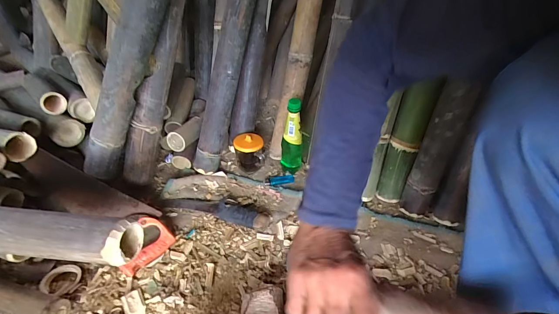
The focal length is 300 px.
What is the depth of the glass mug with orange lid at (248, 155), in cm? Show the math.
Edge pixels: (249, 132), (249, 173)
Physical size ~ 11.4 cm
Size in the image = 173 - 132 = 41 px
Distance = focal length * physical size / size in the image = 300 * 11.4 / 41 = 83.4 cm
